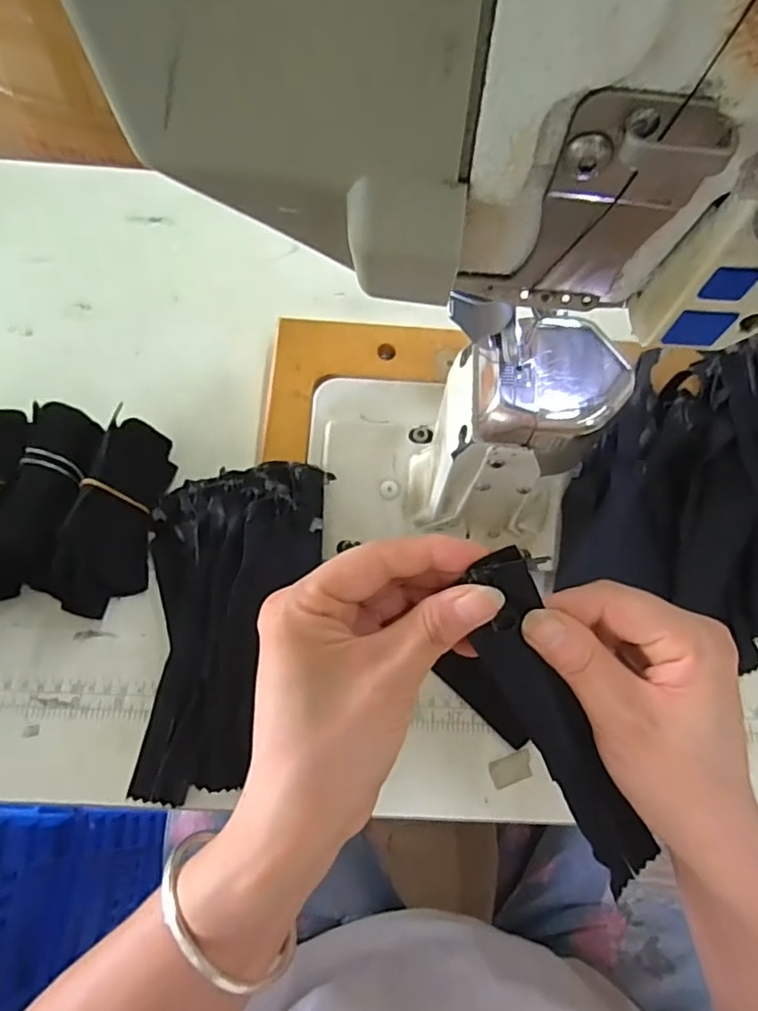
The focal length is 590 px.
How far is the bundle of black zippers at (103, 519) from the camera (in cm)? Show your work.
Opposite edges: (138, 419), (88, 619)
Actual size: about 13.9 cm
Size in pixels = sqrt((138 - 88)^2 + (619 - 419)^2) = 206 px
Distance from the camera = focal length * actual size / size in pixels = 590 * 13.9 / 206 = 39.8 cm
